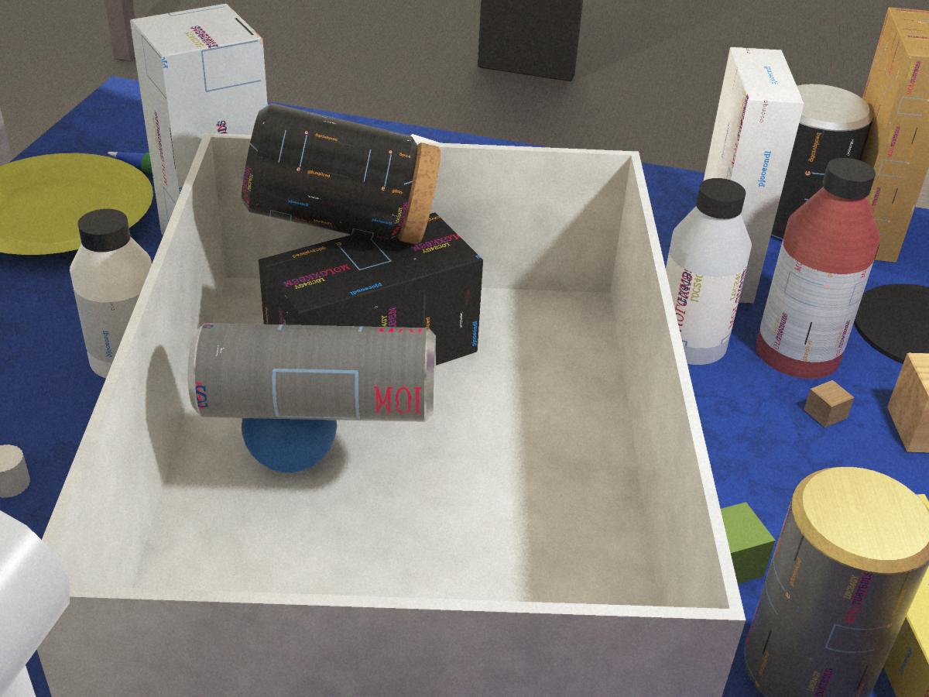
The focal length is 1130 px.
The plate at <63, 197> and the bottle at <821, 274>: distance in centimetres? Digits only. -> 59.4
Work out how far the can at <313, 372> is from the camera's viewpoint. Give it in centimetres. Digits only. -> 60.9
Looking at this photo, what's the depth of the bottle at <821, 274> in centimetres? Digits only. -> 73.2
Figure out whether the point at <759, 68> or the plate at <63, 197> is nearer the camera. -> point at <759, 68>
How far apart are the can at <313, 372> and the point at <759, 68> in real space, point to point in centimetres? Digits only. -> 39.7
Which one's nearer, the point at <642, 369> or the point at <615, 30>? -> point at <642, 369>
